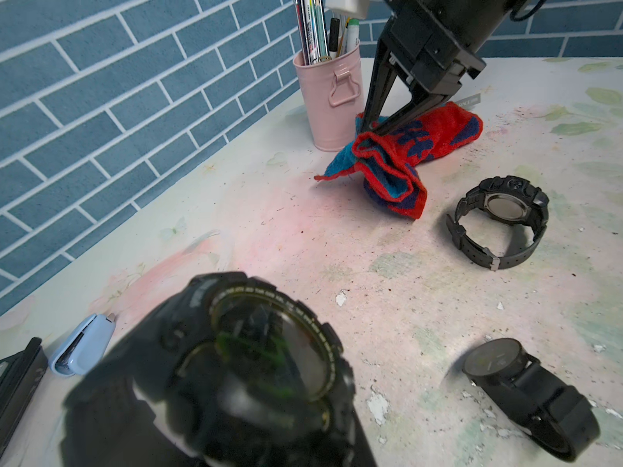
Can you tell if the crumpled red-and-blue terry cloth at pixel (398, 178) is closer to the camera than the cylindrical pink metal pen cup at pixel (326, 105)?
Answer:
yep
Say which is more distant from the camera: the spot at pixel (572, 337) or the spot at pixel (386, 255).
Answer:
spot at pixel (386, 255)
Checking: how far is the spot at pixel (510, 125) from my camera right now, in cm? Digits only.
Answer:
34.6
